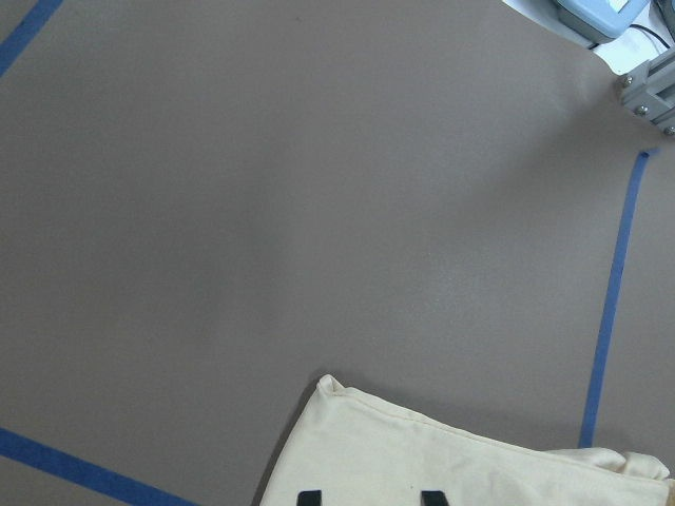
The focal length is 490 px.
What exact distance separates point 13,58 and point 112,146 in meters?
0.07

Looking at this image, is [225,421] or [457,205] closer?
[225,421]

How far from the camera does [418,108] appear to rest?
33.3 cm

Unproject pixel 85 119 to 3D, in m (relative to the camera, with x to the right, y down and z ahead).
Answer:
(-0.134, -0.073, 0.261)

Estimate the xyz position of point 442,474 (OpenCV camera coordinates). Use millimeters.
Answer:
(58, 122, 272)

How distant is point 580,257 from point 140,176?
291 millimetres

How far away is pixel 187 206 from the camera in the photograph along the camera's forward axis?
0.27 metres

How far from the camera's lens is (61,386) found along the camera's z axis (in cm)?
22.7

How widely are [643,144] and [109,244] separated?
15.71 inches

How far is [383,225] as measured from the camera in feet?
0.99

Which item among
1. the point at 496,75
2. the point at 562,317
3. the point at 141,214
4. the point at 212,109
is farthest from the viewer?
the point at 496,75

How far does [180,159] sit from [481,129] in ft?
0.67

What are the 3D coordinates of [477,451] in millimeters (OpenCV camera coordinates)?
(80, 113, 282)

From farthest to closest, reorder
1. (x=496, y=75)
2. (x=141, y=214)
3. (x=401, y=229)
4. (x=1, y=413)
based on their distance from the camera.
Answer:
1. (x=496, y=75)
2. (x=401, y=229)
3. (x=141, y=214)
4. (x=1, y=413)

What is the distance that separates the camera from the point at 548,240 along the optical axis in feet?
1.11

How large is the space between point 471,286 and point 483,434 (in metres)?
0.09

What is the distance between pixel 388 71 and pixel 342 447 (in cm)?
24.0

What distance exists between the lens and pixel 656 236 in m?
0.37

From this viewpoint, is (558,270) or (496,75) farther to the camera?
(496,75)

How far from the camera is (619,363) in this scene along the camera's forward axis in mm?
333

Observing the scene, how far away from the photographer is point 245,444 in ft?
0.81

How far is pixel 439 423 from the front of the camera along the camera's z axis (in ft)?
0.91
